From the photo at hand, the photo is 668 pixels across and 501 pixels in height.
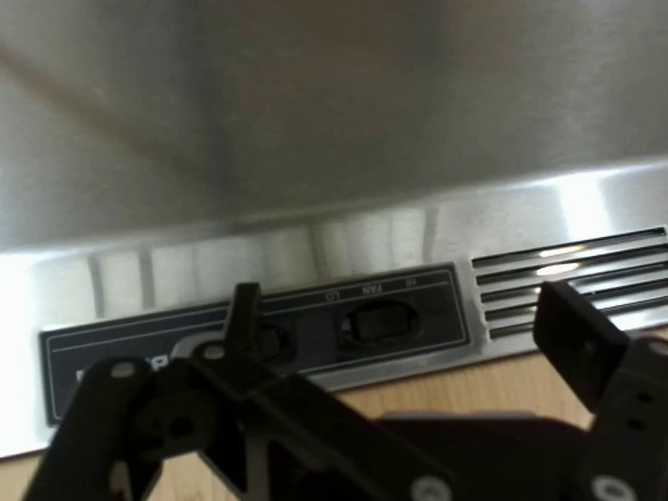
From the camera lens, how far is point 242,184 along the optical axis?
0.16m

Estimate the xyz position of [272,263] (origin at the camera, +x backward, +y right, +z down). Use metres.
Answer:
(-0.180, -0.022, 0.005)

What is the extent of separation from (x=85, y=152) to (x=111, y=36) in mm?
39

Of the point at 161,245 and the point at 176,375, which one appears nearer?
the point at 176,375

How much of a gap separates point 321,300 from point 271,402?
0.302 ft

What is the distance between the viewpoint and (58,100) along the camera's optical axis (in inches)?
4.62

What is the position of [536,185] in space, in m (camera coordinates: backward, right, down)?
(-0.201, 0.077, -0.025)

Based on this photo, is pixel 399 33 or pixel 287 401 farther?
pixel 399 33

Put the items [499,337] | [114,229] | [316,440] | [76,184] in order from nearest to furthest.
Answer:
[316,440] < [76,184] < [114,229] < [499,337]

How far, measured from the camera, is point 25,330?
0.16 metres

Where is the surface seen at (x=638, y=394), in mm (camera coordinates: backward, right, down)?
(-96, 55, 26)

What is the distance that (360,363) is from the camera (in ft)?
0.59

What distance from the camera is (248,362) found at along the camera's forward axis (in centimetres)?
11.0

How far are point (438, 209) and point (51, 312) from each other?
141 millimetres

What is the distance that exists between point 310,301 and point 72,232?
83 millimetres

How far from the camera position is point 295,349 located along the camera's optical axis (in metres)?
0.18

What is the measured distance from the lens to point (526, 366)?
192mm

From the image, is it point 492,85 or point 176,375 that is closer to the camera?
point 176,375

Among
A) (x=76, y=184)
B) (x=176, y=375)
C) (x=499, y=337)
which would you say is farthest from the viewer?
(x=499, y=337)

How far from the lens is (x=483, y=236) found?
0.638 feet

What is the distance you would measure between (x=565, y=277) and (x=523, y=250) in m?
0.02

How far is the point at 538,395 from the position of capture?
19.1cm

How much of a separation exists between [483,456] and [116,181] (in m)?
0.12
